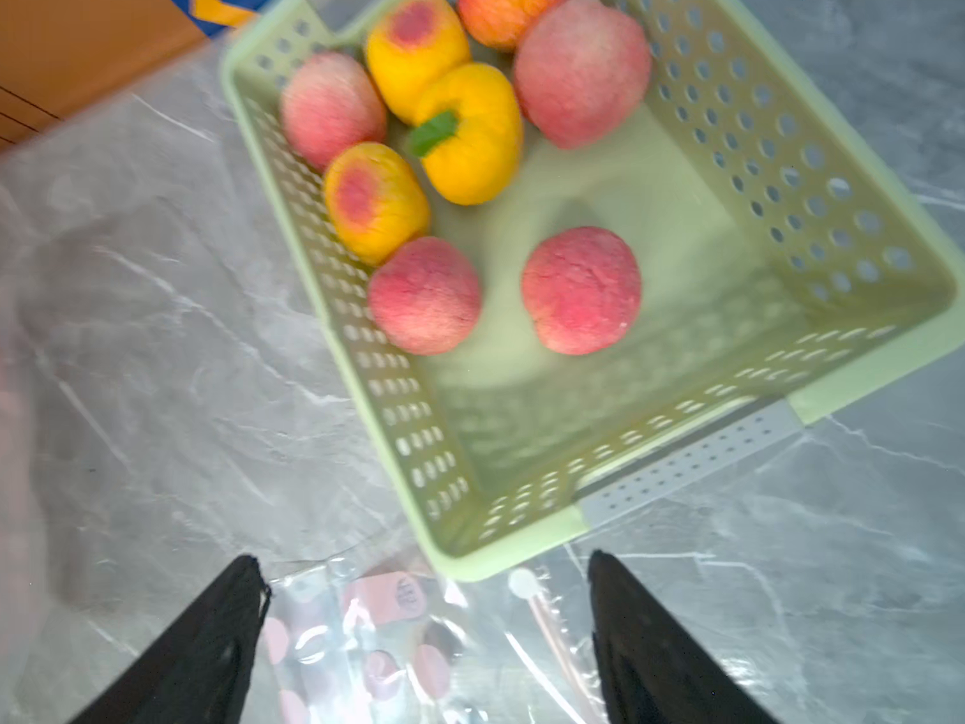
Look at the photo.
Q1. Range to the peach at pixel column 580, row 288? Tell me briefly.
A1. I'd estimate 19.6 cm.

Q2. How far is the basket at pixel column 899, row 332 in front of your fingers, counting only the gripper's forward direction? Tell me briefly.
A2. About 6.6 cm.

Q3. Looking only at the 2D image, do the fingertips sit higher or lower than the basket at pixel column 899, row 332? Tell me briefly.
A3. In the 2D image, the fingertips appear lower than the basket at pixel column 899, row 332.

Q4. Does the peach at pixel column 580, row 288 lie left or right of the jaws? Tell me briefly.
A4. Hmm, right.

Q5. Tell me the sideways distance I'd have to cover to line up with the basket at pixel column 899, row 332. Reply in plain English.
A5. For the basket at pixel column 899, row 332: 15.6 cm to the right.

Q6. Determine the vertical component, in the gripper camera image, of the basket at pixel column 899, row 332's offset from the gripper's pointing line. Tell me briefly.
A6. Shift 2.5 cm up to line up.

